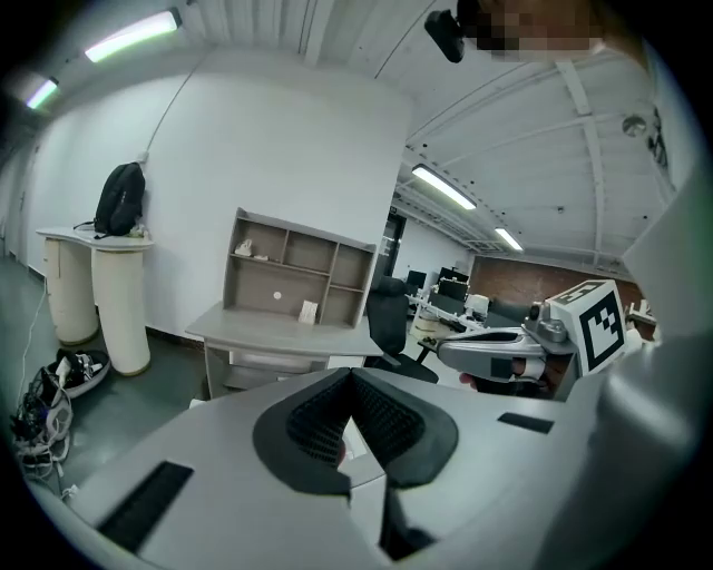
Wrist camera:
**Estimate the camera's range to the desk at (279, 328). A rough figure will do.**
0.87 meters

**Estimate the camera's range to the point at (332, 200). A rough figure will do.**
1.06 meters

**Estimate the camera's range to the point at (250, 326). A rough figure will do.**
0.79 meters

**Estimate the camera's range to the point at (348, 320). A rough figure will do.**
1.25 meters

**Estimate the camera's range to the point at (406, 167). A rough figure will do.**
2.28 meters

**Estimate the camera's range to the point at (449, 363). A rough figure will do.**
0.14 meters

